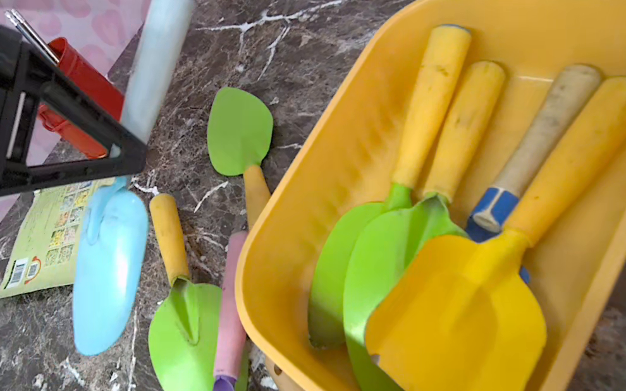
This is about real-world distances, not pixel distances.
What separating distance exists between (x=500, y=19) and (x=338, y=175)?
13.3cm

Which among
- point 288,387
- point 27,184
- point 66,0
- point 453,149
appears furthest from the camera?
point 66,0

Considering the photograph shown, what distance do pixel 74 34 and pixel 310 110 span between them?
1.543 ft

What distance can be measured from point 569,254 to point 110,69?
2.064ft

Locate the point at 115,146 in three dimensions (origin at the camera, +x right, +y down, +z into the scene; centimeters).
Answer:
(-10.4, -2.4, 20.8)

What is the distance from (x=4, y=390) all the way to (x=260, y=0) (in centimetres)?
49.8

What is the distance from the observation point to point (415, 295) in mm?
230

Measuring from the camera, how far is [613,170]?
0.860 ft

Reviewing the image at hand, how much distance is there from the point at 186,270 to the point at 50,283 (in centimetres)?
21.4

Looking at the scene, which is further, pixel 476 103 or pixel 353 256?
pixel 476 103

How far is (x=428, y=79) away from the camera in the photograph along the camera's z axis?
29.2cm

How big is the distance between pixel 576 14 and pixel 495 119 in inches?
2.70

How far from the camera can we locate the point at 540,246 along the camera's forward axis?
0.852 ft

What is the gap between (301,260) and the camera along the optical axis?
29.4 cm

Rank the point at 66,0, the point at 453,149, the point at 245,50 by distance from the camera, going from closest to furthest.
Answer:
the point at 453,149 < the point at 245,50 < the point at 66,0

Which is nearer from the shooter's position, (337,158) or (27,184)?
(27,184)

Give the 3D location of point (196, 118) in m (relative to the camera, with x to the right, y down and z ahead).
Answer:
(-0.134, -0.082, 0.465)

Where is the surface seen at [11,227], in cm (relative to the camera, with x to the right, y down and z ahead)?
(-42.5, 4.3, 53.3)

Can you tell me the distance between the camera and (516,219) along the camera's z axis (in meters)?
0.25

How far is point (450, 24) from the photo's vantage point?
0.969ft

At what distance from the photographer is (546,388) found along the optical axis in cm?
17.4

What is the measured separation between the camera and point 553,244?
25.8 cm
